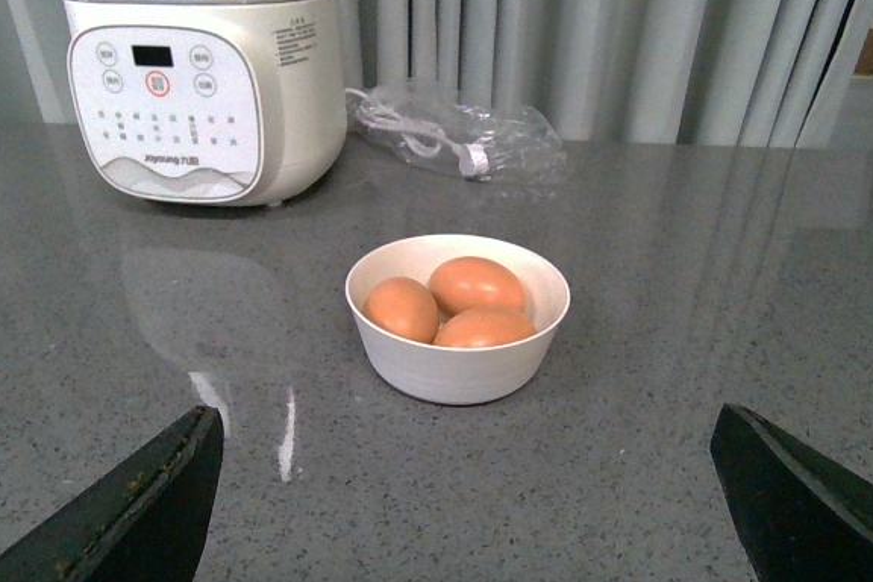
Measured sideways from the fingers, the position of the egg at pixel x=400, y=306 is 12 mm to the left.
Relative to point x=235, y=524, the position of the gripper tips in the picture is higher.
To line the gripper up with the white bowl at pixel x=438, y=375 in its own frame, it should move 6 mm to the right and 112 mm down.
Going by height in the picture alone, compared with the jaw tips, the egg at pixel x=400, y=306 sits higher.
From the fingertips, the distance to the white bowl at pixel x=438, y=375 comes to 192 mm.
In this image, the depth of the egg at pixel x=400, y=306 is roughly 314 mm.
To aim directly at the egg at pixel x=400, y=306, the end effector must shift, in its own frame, down.
